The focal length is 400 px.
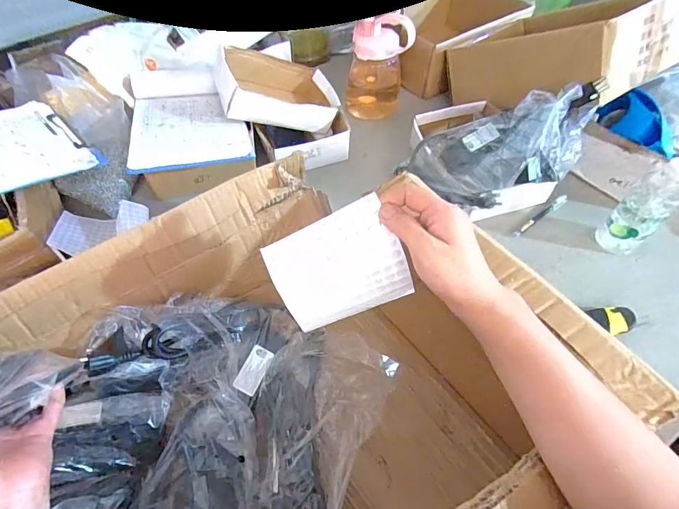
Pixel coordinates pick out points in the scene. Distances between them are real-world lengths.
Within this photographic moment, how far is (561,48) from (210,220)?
656 mm

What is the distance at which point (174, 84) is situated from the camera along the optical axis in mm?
826

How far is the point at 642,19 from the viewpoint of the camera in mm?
675

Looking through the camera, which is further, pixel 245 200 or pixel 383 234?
pixel 245 200

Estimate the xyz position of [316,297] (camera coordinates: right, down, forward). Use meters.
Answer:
(-0.024, 0.043, 0.400)

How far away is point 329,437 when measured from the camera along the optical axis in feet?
1.348

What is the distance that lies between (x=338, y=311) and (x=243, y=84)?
64.3cm

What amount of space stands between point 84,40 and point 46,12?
0.070 meters

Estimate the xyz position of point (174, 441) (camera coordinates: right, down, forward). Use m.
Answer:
(-0.185, 0.209, 0.424)

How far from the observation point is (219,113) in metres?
0.776

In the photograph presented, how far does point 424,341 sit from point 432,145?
368 millimetres

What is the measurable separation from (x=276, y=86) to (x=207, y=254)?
0.510 m

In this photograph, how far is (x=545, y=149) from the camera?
0.627 metres

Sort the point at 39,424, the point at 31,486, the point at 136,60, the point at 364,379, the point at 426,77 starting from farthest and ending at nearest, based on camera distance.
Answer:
1. the point at 426,77
2. the point at 136,60
3. the point at 364,379
4. the point at 39,424
5. the point at 31,486

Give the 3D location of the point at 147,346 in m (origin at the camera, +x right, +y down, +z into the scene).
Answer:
(-0.234, 0.113, 0.459)

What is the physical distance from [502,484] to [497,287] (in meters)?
0.155

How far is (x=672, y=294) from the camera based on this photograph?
65.9 cm

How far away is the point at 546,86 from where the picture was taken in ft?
2.507

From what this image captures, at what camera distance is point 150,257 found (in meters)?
0.492

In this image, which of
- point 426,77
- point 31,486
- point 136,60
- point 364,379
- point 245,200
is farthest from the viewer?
point 426,77

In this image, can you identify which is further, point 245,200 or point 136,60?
point 136,60

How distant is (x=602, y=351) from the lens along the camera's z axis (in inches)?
14.96

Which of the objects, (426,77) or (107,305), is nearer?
(107,305)
